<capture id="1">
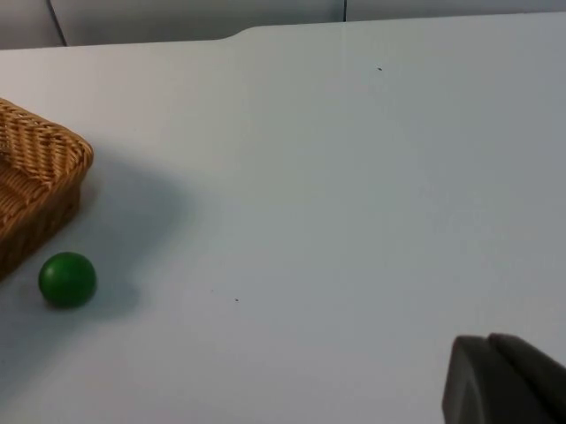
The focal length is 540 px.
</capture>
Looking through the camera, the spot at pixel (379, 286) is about 46.3 cm away.
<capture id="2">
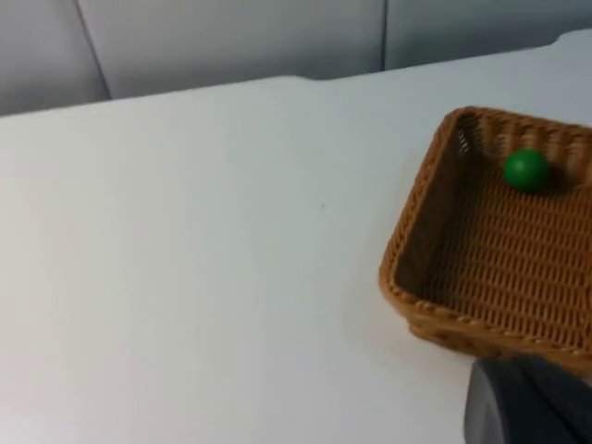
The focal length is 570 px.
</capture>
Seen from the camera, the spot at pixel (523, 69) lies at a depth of 77.8 cm.
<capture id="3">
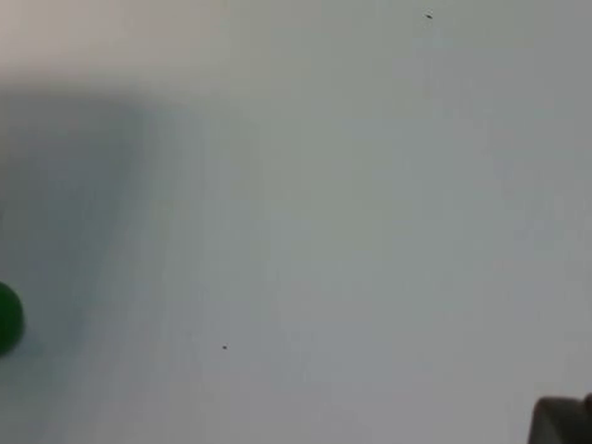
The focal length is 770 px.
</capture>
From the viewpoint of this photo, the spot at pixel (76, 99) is 61.3 cm away.
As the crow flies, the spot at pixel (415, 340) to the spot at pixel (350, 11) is 34.1 cm.
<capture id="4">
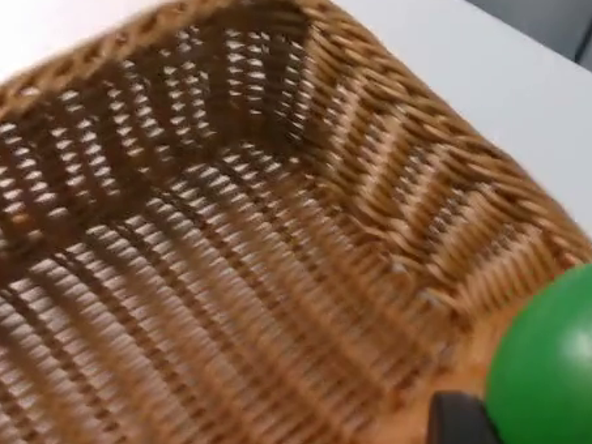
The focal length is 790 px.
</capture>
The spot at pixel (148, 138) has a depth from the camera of 37.3 cm.
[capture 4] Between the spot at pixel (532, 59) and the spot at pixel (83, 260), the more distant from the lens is the spot at pixel (532, 59).
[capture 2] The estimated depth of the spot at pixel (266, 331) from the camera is 49.6 cm.
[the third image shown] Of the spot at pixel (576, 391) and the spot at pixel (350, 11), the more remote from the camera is the spot at pixel (350, 11).
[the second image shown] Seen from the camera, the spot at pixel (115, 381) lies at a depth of 47.0 cm.
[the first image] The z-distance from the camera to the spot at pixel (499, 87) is 63.5 cm.
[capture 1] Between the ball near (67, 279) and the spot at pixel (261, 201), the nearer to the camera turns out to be the ball near (67, 279).
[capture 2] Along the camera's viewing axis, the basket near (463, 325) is 43.3 cm out.
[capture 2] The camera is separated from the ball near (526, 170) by 58.0 cm.
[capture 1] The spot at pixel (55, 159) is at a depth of 52.5 cm.
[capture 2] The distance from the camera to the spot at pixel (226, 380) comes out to 46.5 cm.
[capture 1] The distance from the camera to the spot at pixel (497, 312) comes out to 44.4 cm.
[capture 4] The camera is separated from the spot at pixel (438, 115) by 33.0 cm.
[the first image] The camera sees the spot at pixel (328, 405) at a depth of 39.7 cm.
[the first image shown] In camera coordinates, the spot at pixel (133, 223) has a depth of 51.9 cm.
